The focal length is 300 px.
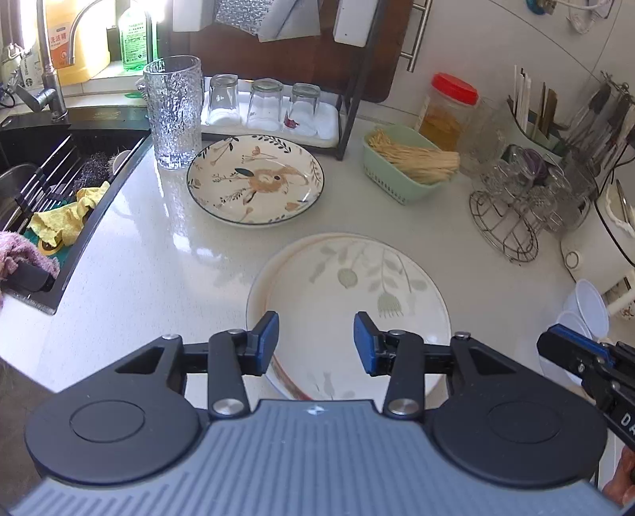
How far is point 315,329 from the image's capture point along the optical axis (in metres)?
0.28

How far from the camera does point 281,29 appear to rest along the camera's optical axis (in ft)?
1.05

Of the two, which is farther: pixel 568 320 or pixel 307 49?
pixel 307 49

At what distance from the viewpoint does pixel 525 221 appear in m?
0.48

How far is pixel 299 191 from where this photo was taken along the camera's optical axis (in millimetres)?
398

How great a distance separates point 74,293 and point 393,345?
33.9cm

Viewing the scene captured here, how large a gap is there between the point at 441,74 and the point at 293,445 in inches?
22.32

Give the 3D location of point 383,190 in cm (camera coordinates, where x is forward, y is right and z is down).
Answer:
(44.6, 10.3, -9.1)

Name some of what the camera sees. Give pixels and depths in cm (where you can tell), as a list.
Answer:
- black rack (349, 99)
- pale leaf-patterned plate (357, 278): 31.4 cm
- yellow cloth (68, 214): 38.1 cm
- white countertop (159, 258): 30.7 cm

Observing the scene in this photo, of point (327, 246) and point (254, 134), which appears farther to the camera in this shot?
point (254, 134)

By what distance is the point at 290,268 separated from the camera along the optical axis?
0.957ft

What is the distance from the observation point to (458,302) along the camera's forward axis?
348mm

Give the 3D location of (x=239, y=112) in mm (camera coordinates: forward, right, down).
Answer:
(465, -133, -236)

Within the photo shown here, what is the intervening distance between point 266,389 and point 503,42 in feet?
2.20

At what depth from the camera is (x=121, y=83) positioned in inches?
19.90

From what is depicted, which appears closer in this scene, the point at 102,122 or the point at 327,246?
the point at 327,246

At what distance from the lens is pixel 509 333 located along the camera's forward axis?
332mm

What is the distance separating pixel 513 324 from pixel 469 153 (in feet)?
1.12
